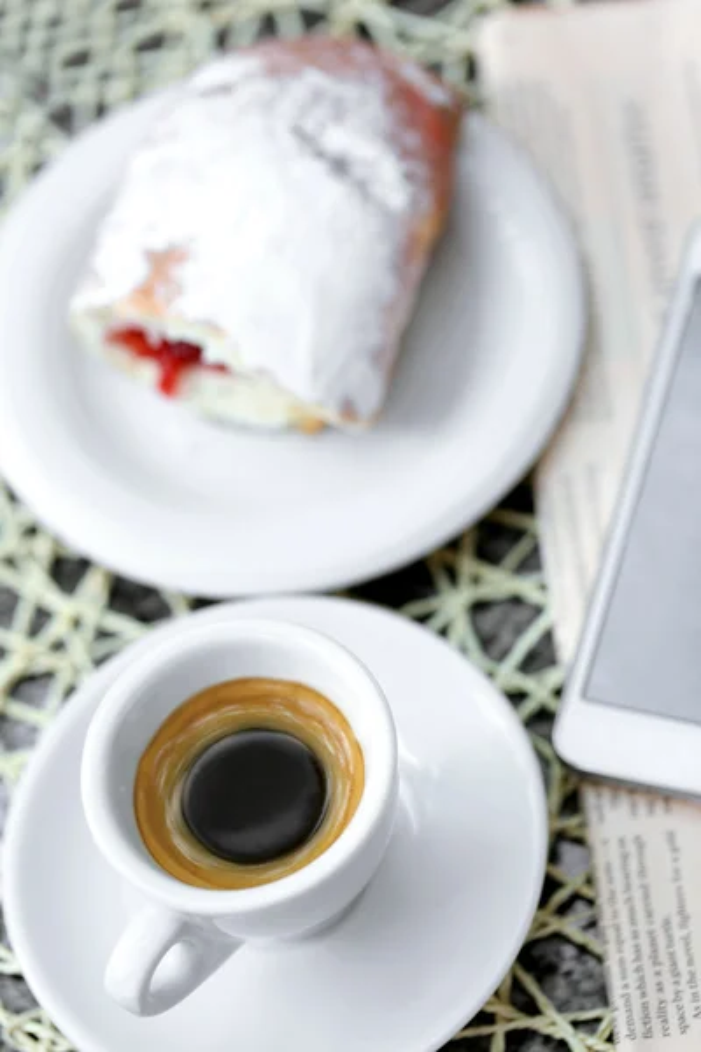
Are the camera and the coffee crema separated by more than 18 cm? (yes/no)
yes
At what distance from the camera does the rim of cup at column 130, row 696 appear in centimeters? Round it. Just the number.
40
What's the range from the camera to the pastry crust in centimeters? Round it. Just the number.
50
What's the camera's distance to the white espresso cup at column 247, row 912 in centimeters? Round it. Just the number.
38
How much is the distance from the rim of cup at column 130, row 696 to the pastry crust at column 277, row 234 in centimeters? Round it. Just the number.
15
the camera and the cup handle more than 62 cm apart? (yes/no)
no
